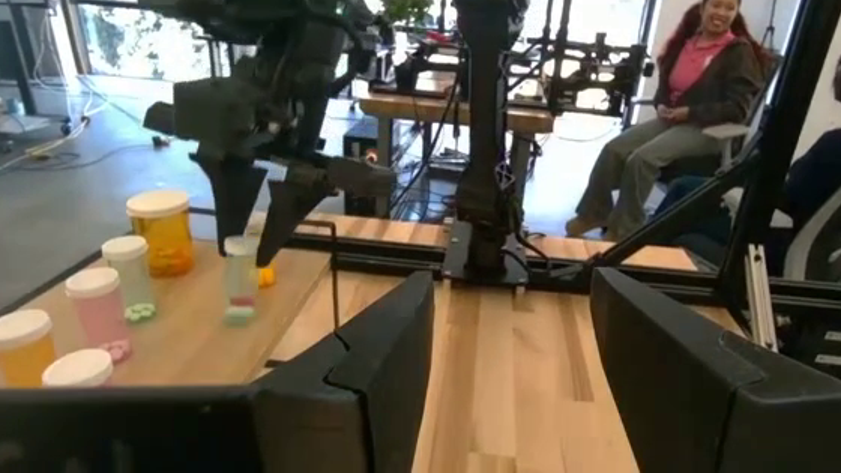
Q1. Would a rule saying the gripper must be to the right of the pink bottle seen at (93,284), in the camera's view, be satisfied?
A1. yes

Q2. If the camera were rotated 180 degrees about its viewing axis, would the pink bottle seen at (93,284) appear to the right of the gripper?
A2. yes

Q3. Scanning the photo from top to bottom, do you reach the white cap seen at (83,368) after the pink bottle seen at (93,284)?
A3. yes

